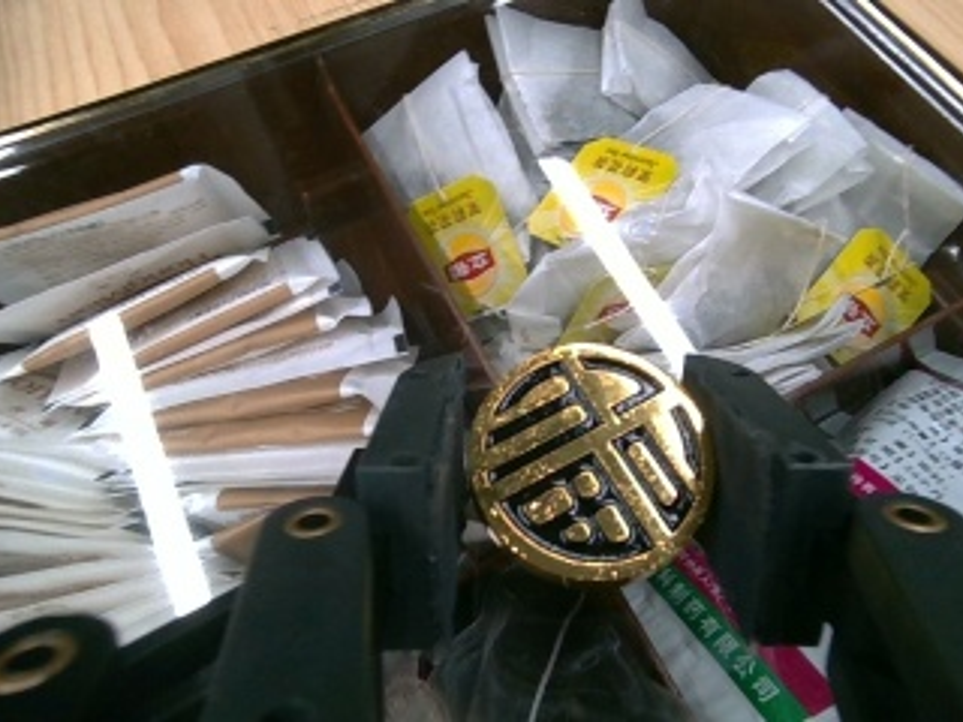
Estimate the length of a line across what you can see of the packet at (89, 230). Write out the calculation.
Actual span ≈ 1.5 cm
Endpoints: (81, 201), (101, 268)
Span in the image = √((101 − 81)² + (268 − 201)²) = 70 px
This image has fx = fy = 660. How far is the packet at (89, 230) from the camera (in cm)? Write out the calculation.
Depth = focal length × actual span ÷ span in the image = 660 × 1.5 ÷ 70 = 14.1 cm
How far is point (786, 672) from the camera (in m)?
0.111
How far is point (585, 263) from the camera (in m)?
0.134
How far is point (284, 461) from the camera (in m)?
0.121
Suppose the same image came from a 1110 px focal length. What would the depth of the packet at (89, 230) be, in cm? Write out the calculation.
Depth = focal length × actual span ÷ span in the image = 1110 × 1.5 ÷ 70 = 23.8 cm
